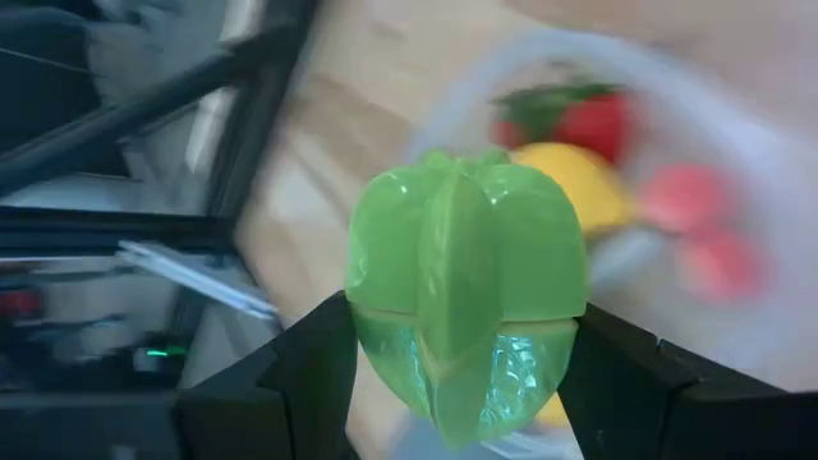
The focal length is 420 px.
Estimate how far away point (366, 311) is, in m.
0.088
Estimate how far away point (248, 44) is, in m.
0.355
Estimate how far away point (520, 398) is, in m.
0.086
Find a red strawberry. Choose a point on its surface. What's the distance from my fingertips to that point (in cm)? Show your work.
Where the fingertips would meet: at (451, 303), depth: about 10.9 cm
Red strawberry: at (592, 127), depth: about 18.2 cm
Ahead = object depth - fingertip depth = 18.2 - 10.9 = 7.3 cm
Right of the fingertips: about 6.9 cm
Down from the fingertips: about -6.5 cm
Total distance = sqrt(ahead^2 + right^2 + down^2) = sqrt(7.3^2 + 6.9^2 + (-6.5)^2) = 12.0 cm
